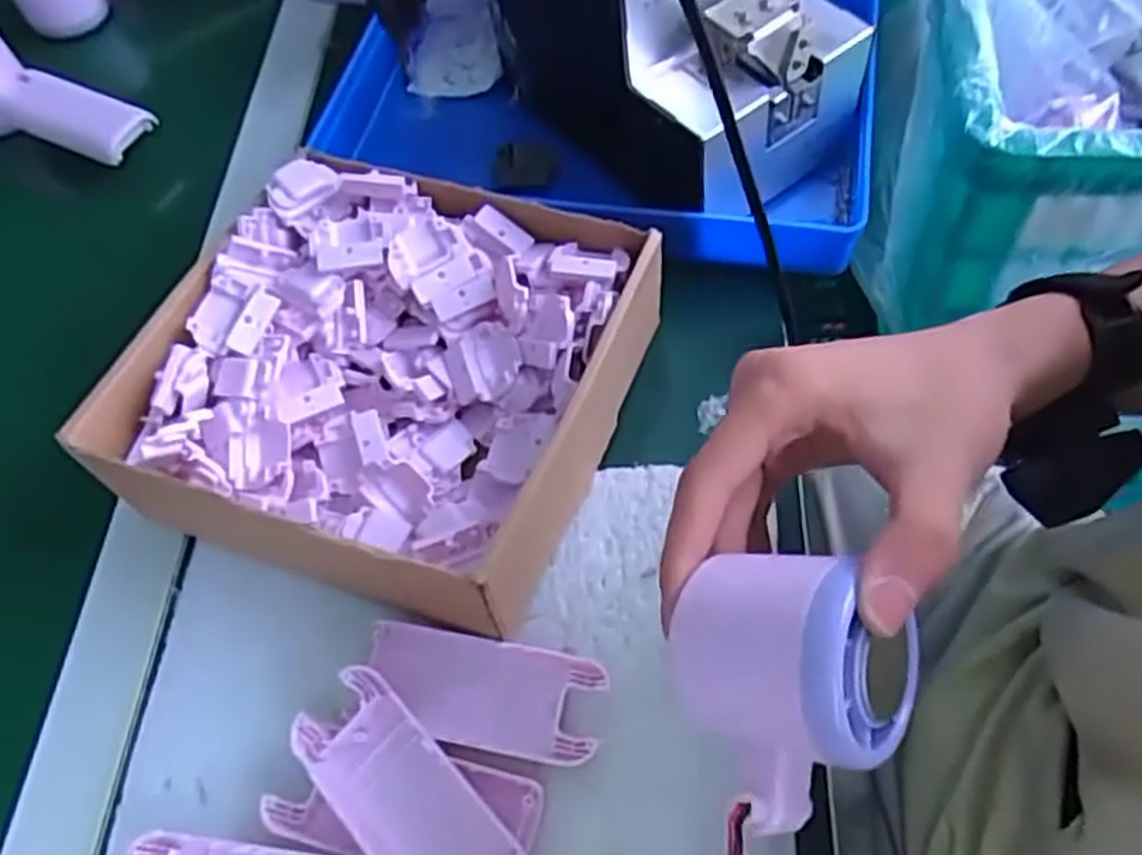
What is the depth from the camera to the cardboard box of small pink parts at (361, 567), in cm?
41.4
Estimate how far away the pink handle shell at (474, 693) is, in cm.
36.8
